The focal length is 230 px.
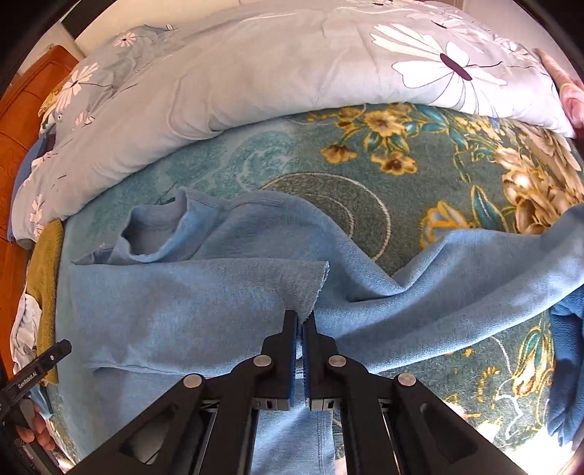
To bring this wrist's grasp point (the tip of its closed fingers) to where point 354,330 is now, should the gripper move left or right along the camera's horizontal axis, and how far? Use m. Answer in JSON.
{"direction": "right", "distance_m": 0.033}

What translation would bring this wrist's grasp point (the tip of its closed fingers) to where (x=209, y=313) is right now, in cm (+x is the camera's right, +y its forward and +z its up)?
(-5.7, 0.4, 0.0)

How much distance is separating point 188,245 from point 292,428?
156 millimetres

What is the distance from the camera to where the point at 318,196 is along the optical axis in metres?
0.175

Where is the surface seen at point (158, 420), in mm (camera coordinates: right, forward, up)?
(-43, 46, -52)

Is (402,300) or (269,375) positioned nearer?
(269,375)

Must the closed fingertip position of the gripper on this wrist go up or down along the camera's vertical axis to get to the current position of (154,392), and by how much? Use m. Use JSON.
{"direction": "down", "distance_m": 0.077}

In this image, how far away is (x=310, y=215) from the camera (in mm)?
147

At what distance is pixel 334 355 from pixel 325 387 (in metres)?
0.018

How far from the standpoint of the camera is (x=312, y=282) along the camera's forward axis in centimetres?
12.1

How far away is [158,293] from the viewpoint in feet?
0.473

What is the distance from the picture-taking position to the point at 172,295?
14.1 cm

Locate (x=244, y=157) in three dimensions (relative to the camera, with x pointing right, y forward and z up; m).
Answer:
(-0.051, 0.203, 0.097)

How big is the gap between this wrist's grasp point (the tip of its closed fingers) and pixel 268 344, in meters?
0.039

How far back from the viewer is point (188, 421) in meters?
0.048

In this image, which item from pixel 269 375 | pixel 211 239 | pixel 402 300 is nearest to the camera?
pixel 269 375

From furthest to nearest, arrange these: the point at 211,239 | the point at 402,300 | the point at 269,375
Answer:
the point at 211,239 > the point at 402,300 > the point at 269,375

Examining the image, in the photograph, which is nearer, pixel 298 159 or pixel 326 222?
pixel 326 222

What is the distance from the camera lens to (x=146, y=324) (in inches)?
5.43

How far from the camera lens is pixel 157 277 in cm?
14.9

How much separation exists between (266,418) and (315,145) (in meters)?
0.222

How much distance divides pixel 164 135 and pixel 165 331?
0.677 ft

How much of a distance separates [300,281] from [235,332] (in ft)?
0.166

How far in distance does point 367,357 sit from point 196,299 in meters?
0.113

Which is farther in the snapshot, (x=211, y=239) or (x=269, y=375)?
(x=211, y=239)

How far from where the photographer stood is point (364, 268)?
0.128 metres

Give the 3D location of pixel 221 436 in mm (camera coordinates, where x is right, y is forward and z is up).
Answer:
(-20, 44, -49)
